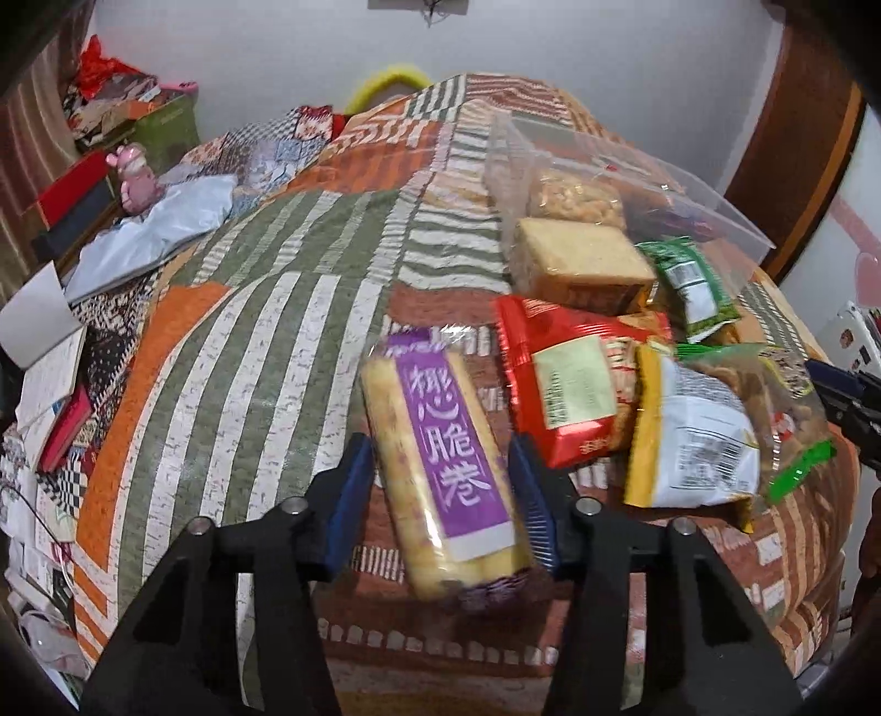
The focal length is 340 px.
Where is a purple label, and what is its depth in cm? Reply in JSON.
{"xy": [466, 495], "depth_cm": 9.6}
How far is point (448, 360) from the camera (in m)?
0.129
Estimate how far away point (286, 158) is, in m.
0.715
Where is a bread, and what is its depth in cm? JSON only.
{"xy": [435, 575], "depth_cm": 8.1}
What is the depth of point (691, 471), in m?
0.094
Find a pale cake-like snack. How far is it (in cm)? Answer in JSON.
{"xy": [460, 533], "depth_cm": 8.8}
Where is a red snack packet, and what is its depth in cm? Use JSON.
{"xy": [570, 364], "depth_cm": 12.9}
